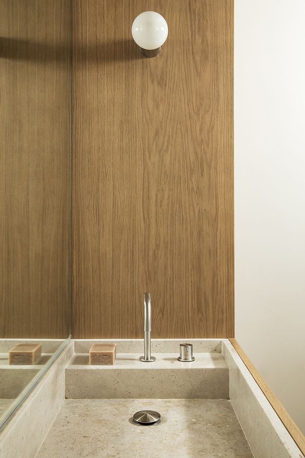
For my lab report, what is the width of the white glass globe seen at <149, 30>?
Probably around 0.11 m.
How long do you think the faucet seen at <147, 329> is?
It's about 0.20 m long.
Give an estimate of the overall length of the chrome drain cover seen at <146, 417>.
I'd guess 0.07 m.
